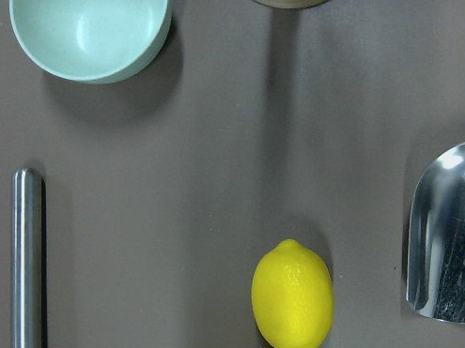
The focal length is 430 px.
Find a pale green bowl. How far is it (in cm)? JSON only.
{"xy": [96, 41], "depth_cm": 39.8}
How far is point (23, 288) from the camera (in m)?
0.385
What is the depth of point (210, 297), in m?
0.385
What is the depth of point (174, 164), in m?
0.392
